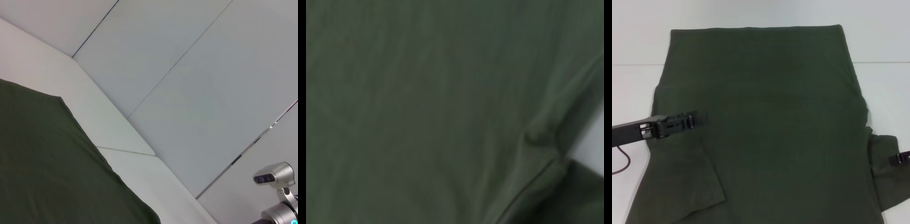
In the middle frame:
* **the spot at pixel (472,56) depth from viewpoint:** 30.1 cm
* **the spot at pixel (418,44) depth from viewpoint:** 32.4 cm
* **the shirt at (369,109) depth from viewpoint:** 32.1 cm
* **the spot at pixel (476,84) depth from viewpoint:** 29.1 cm
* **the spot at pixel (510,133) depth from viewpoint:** 27.0 cm
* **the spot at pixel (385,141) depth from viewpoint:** 30.5 cm
